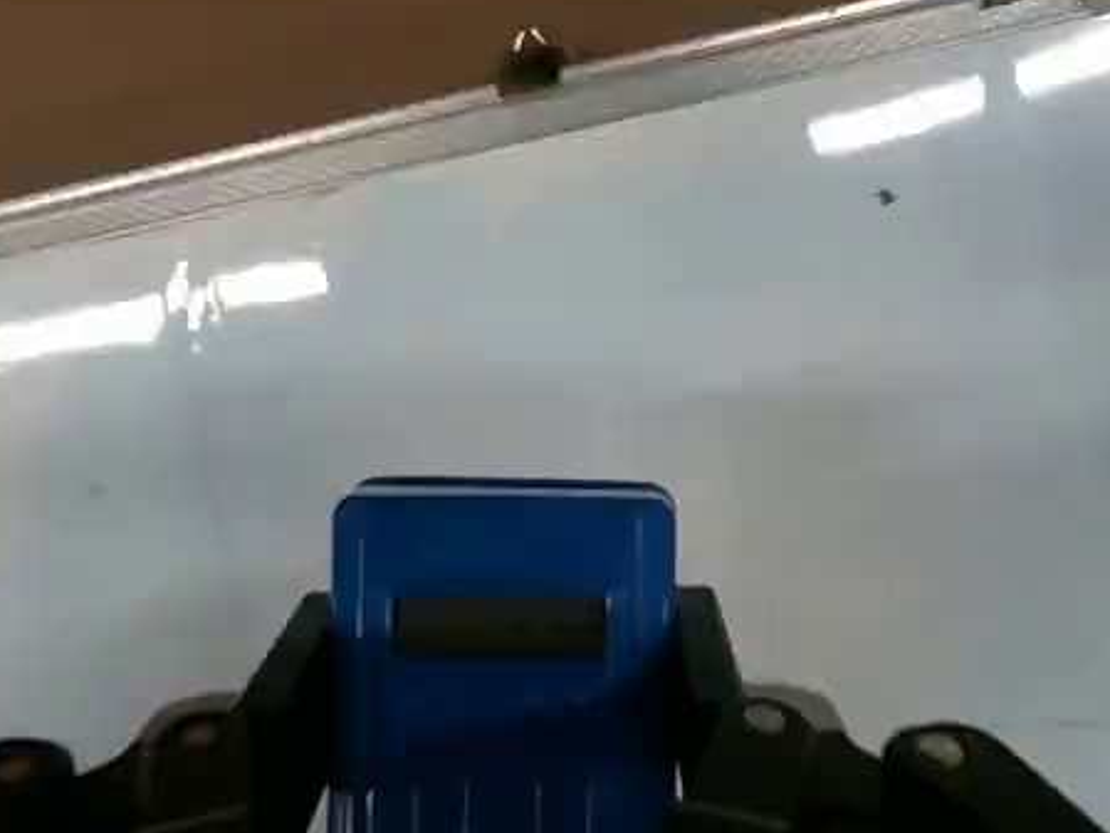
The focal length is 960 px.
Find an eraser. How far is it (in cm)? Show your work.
Location: (505, 641)
Endpoints: (338, 675), (655, 678)
Size in the image = √((655 - 338)² + (678 - 675)²) = 317 px
True size ≈ 4.3 cm
Distance = focal length · true size / size in the image = 960 · 4.3 / 317 = 13.0 cm
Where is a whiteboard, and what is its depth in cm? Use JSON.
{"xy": [762, 307], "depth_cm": 23.8}
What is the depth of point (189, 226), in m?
0.253
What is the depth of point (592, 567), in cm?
13.1
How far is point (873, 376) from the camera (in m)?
0.235
